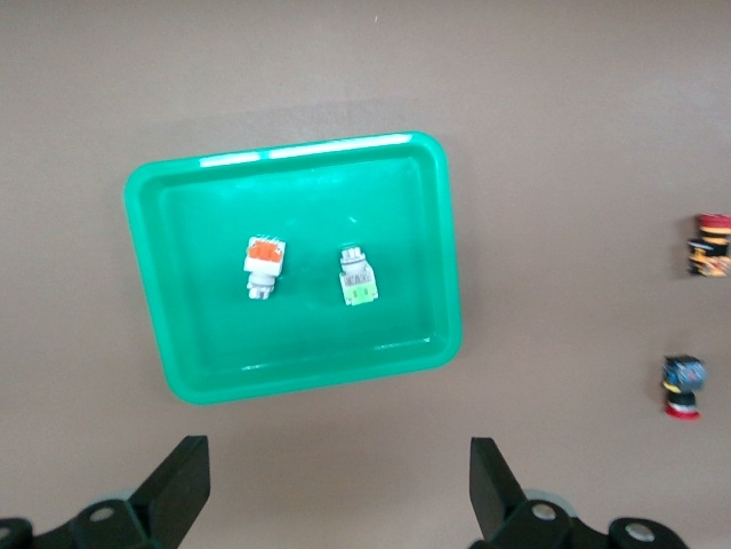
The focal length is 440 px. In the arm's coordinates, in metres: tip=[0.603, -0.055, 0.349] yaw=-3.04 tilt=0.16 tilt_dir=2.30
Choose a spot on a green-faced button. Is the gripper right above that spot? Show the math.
Green-faced button: at (355, 276)
Spot straight below the gripper: (330, 268)
Gap right in the picture ≈ 0.028 m
Gap up in the picture ≈ -0.004 m
Picture right, in the arm's axes = (cos(yaw), sin(yaw)) = (cos(-3.04), sin(-3.04)) = (-0.995, -0.101)
Picture up, in the arm's axes = (-sin(yaw), cos(yaw)) = (0.101, -0.995)
Move = gap right * picture right + gap up * picture up = 0.028 * (-0.995, -0.101) + (-0.004) * (0.101, -0.995) = (-0.028, 0.001) m
Goal = tip + move = (0.603, -0.055) + (-0.028, 0.001) = (0.575, -0.054) m
Length of the move = sqrt((-0.028)^2 + 0.001^2) = 0.028 m
Lined up (within 0.02 m)? 0.028 >= 0.02, so no
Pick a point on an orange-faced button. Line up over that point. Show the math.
Orange-faced button: at (265, 263)
Spot straight below the gripper: (330, 268)
Gap right in the picture ≈ -0.067 m
Gap up in the picture ≈ 0.014 m
Picture right, in the arm's axes = (cos(yaw), sin(yaw)) = (cos(-3.04), sin(-3.04)) = (-0.995, -0.101)
Picture up, in the arm's axes = (-sin(yaw), cos(yaw)) = (0.101, -0.995)
Move = gap right * picture right + gap up * picture up = -0.067 * (-0.995, -0.101) + 0.014 * (0.101, -0.995) = (0.068, -0.007) m
Goal = tip + move = (0.603, -0.055) + (0.068, -0.007) = (0.671, -0.062) m
Length of the move = sqrt(0.068^2 + (-0.007)^2) = 0.068 m
Lined up before moving (within 0.02 m)? 0.068 >= 0.02, so no
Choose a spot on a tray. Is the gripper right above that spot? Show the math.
Tray: at (193, 320)
Spot straight below the gripper: (330, 268)
Gap right in the picture ≈ -0.156 m
Gap up in the picture ≈ -0.052 m
Picture right, in the arm's axes = (cos(yaw), sin(yaw)) = (cos(-3.04), sin(-3.04)) = (-0.995, -0.101)
Picture up, in the arm's axes = (-sin(yaw), cos(yaw)) = (0.101, -0.995)
Move = gap right * picture right + gap up * picture up = -0.156 * (-0.995, -0.101) + (-0.052) * (0.101, -0.995) = (0.150, 0.067) m
Goal = tip + move = (0.603, -0.055) + (0.150, 0.067) = (0.753, 0.012) m
Length of the move = sqrt(0.150^2 + 0.067^2) = 0.164 m
Lined up (within 0.02 m)? 0.164 >= 0.02, so no
